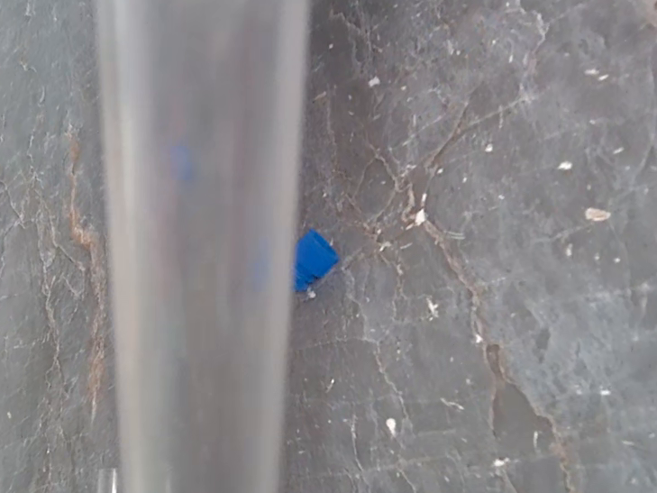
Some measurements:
how far the surface at (451,355) from the surface at (615,25) ~4.6 in
how far the surface at (40,225) from the surface at (482,97) ~9.8 in
how far the surface at (528,77) from the surface at (425,306) ~3.3 in
Tell me the distance from the camera to the surface at (337,303). ~9.4 in
Depth of the surface at (482,97) from the viewer? ~9.7 in
what is distance of the surface at (528,77) to the camera ~9.5 in
